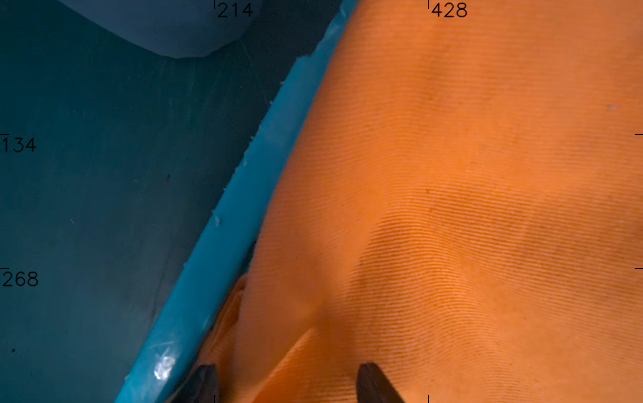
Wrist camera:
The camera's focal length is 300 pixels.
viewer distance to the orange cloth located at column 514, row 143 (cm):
10
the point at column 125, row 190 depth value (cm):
18
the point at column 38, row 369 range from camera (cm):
18
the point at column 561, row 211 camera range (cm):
11
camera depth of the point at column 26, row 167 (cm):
16
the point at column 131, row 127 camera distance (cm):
17
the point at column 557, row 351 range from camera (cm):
12
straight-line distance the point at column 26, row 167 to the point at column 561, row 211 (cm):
27
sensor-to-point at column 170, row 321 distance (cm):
9
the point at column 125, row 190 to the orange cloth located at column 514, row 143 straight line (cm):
20
